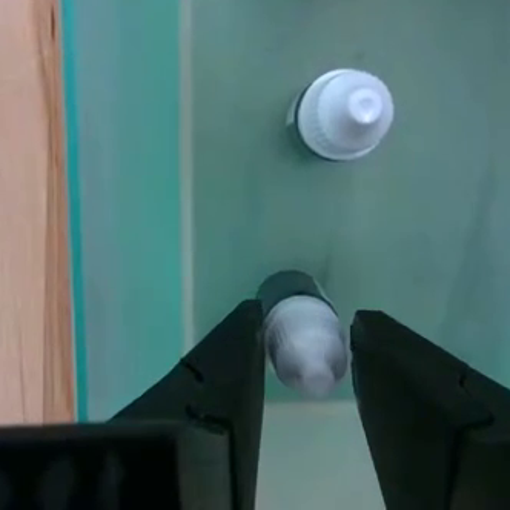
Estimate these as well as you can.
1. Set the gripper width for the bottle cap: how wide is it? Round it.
Around 2cm.
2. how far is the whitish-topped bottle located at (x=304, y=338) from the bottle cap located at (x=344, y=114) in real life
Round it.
Around 4cm.
